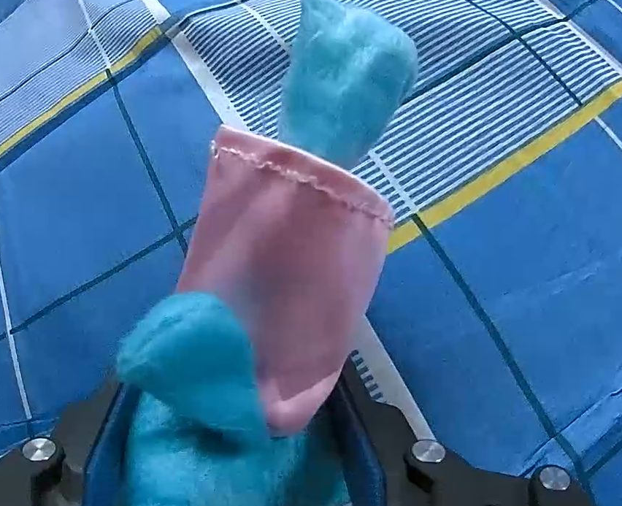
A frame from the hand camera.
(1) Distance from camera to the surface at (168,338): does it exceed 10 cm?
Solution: no
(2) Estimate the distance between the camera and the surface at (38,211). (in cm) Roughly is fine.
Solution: Close to 18 cm.
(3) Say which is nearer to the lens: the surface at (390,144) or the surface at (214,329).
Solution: The surface at (214,329).
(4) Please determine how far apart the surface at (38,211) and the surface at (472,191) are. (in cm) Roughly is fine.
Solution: Somewhere around 19 cm.
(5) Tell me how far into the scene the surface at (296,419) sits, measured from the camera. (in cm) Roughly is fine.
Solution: Roughly 9 cm from the viewpoint.
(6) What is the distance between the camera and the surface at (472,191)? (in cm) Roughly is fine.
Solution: I'd say 15 cm.
